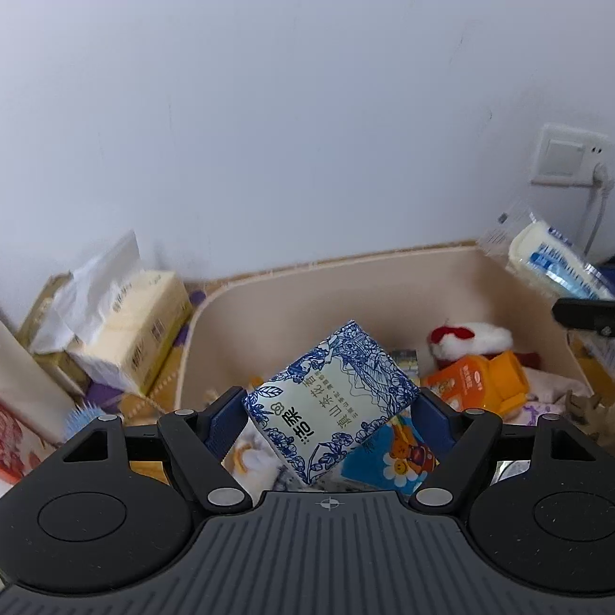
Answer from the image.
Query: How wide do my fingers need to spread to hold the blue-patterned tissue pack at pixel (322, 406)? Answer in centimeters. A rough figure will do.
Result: 4 centimeters
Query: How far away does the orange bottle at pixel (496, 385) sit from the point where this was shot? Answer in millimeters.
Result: 223 millimeters
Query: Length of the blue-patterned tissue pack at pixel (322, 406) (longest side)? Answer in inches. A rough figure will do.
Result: 2 inches
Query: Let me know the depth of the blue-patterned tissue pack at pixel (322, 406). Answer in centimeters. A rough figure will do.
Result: 13 centimeters
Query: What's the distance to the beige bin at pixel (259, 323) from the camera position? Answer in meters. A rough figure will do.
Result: 0.25 meters
